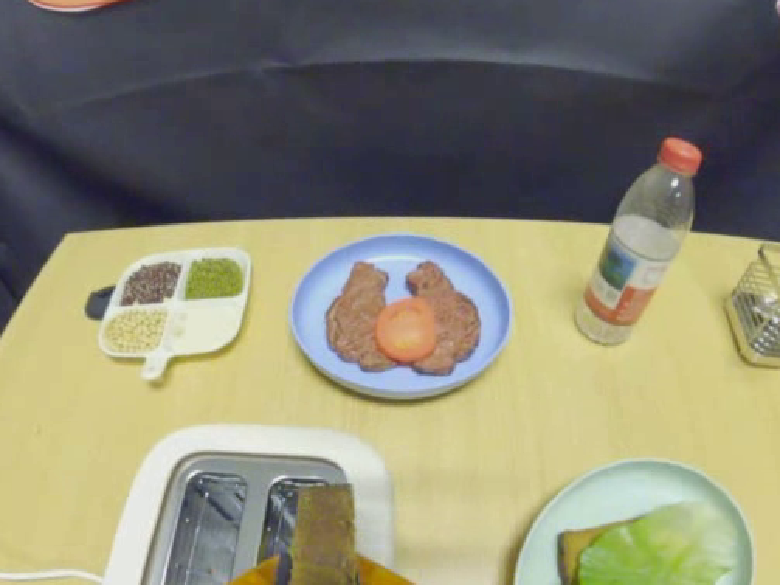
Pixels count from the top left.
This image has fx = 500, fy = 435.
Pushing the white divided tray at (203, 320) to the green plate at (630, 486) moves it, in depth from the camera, closer
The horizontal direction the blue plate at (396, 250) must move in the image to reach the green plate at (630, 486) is right.
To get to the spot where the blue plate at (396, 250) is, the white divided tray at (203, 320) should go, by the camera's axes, 0.193 meters to the right, 0.087 meters up and 0.043 meters forward.
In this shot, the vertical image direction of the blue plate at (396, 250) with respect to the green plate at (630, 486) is up.
